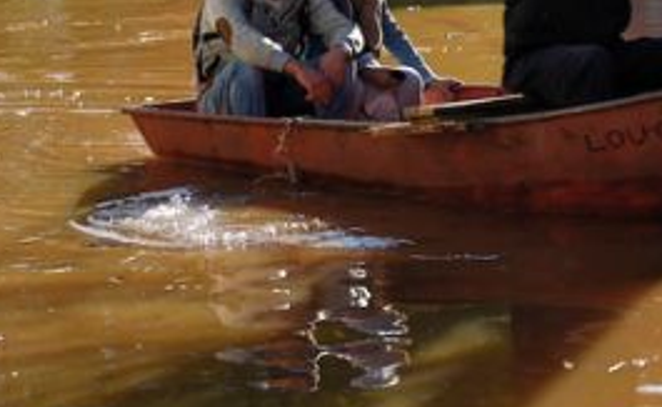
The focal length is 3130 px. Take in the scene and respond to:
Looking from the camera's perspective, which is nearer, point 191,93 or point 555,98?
point 555,98

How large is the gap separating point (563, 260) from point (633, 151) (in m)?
0.70

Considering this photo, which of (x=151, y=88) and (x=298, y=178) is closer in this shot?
(x=298, y=178)

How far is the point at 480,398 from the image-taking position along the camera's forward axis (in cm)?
933

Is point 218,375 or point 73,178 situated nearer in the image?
point 218,375

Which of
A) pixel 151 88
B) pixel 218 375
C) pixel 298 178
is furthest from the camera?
pixel 151 88

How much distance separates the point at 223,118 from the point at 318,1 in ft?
2.32

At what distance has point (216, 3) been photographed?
13902 mm

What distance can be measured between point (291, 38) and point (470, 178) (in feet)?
5.28

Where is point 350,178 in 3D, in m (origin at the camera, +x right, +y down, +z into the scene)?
(0.08, -0.11, 13.28)

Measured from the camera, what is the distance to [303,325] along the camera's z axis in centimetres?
1061

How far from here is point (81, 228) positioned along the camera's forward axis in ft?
42.2

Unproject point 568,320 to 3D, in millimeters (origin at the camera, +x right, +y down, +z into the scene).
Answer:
(799, 395, 10562)

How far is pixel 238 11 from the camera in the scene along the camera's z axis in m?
13.9

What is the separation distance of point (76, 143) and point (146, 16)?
23.4 feet

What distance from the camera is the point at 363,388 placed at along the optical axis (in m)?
9.52

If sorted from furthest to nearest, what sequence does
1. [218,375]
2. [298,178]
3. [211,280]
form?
[298,178], [211,280], [218,375]

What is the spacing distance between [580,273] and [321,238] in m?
1.38

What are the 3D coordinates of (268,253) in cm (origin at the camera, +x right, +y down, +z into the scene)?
(-24, 19, 1212)

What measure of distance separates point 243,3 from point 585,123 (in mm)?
2317

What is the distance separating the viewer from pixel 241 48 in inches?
542

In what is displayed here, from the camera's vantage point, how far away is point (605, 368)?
9770 millimetres

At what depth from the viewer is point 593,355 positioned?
32.7 ft
